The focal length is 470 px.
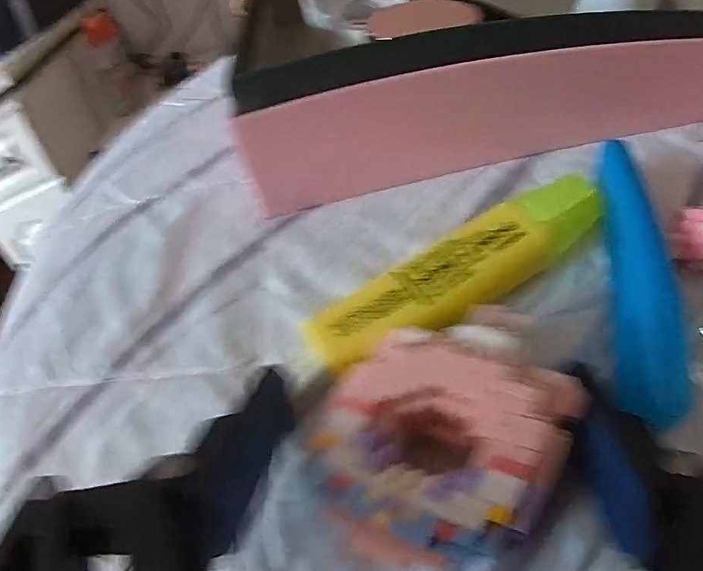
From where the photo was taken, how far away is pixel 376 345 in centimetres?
11.9

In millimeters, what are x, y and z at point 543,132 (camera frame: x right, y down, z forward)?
(74, -60, 166)

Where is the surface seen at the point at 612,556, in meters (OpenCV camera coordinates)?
(0.054, 0.061, 0.079)

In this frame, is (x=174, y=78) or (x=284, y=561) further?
(x=174, y=78)

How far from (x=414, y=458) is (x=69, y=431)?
0.11 metres

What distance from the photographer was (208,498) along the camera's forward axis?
0.247 ft

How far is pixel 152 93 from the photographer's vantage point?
1.01 m

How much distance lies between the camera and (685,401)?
8.5cm

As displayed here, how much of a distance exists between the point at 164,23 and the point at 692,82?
50.75 inches

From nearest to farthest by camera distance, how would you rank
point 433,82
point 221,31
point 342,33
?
point 433,82, point 342,33, point 221,31

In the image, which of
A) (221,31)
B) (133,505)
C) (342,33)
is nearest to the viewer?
(133,505)

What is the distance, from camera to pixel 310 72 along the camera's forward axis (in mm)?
143

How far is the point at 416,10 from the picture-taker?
0.523 feet

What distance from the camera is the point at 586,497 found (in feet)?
0.29

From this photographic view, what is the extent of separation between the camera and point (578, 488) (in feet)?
0.30

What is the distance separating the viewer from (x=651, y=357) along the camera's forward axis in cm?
9.0

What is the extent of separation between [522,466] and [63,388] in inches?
5.77

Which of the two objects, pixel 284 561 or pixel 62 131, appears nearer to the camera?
pixel 284 561

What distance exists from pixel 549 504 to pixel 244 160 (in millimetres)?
143

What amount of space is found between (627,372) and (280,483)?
0.290ft

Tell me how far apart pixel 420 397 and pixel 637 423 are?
0.05 m

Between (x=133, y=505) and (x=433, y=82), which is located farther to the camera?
(x=433, y=82)

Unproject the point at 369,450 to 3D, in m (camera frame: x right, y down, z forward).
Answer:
(0.003, 0.034, 0.093)
